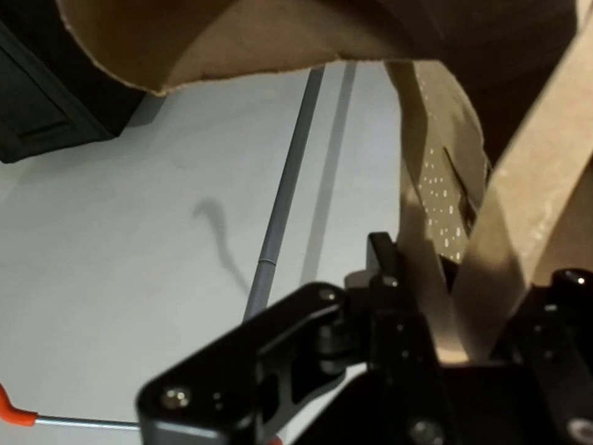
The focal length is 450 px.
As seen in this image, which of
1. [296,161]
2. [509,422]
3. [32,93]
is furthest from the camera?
[32,93]

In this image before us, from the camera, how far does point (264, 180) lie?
1049 mm

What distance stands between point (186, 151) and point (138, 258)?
1.155ft

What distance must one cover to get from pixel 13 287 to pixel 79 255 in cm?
22.3

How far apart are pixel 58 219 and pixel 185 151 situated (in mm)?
445

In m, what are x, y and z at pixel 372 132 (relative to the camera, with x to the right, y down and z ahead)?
(0.166, -0.196, 0.978)

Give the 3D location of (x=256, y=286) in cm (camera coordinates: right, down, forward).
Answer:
(-5.7, 9.2, 65.4)

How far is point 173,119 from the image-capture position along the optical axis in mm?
1447

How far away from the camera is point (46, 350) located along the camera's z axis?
3.390 feet

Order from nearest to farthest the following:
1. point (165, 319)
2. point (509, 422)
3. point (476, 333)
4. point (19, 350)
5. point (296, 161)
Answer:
point (509, 422)
point (476, 333)
point (296, 161)
point (165, 319)
point (19, 350)

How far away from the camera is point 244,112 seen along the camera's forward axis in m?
1.28

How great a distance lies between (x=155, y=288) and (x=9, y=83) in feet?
2.39

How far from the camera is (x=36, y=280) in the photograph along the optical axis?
122.5cm

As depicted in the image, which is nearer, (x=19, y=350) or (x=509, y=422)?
(x=509, y=422)

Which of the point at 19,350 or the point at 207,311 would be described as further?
the point at 19,350

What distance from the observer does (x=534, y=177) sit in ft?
0.36

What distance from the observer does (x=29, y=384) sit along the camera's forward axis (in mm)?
991

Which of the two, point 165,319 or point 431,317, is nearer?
point 431,317

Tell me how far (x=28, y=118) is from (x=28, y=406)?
803 mm

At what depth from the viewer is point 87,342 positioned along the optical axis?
3.241 ft

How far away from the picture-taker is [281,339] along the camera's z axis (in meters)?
0.10

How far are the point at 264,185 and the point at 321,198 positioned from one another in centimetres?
16.9

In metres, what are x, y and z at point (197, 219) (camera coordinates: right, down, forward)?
(-0.231, -0.007, 1.072)
